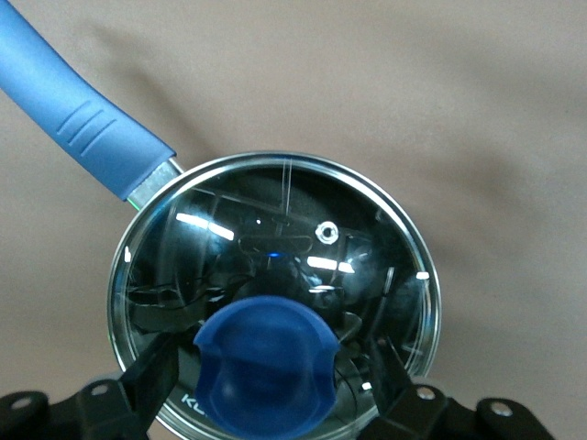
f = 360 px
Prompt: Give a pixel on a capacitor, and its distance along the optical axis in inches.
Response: No capacitor in view, so I can't say.

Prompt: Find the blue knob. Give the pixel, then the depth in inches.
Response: (266, 372), 5.3 inches

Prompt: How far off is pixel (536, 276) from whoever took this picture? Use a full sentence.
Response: From where the picture was taken, pixel (536, 276) is about 10.6 inches away.

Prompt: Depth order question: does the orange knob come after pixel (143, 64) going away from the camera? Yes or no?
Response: I'd need a view that shows the orange knob, and this one doesn't.

